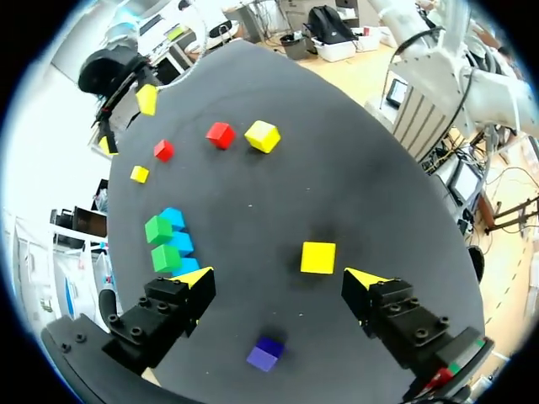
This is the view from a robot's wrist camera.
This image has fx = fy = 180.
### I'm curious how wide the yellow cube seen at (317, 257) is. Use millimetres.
Around 32 mm

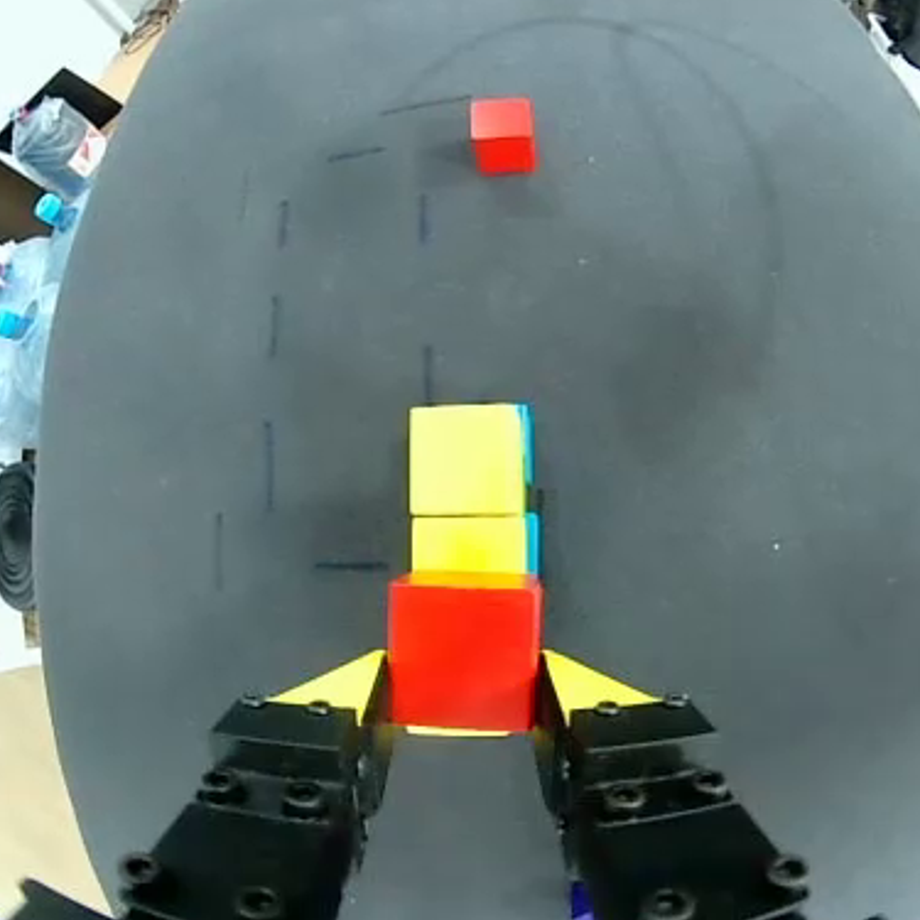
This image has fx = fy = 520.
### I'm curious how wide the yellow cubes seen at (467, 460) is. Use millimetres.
Around 34 mm

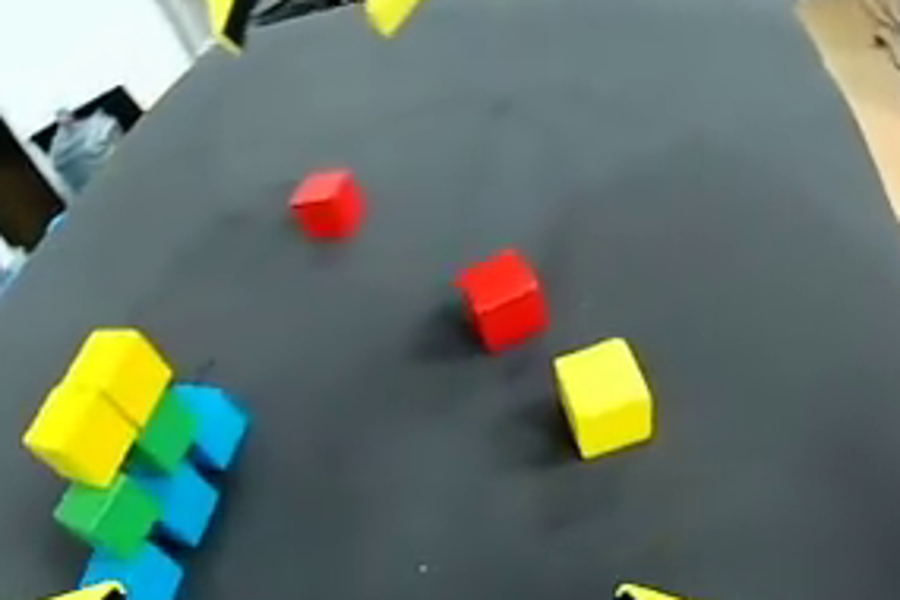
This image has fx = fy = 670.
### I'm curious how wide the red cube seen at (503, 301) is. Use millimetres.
Around 36 mm

